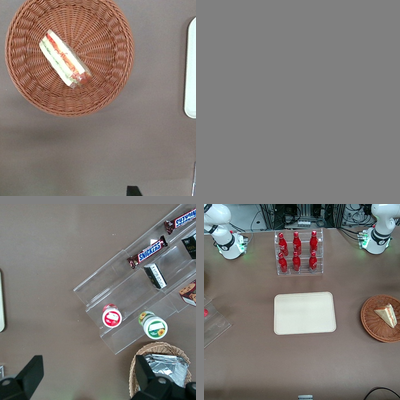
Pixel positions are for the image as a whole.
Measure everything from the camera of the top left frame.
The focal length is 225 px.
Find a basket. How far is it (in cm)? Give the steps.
Pixel: (25, 85)
Opposite edges: (5, 58), (133, 41)
Span in pixels = sqrt((133 - 5)^2 + (58 - 41)^2) = 129 px
Physical span: about 29.0 cm
Depth = focal length * physical span / span in pixels = 225 * 29.0 / 129 = 50.6 cm
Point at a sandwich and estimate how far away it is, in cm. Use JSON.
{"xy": [65, 59], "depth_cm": 46.7}
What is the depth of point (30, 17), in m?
0.50
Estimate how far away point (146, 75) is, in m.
0.58
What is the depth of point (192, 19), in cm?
53.1
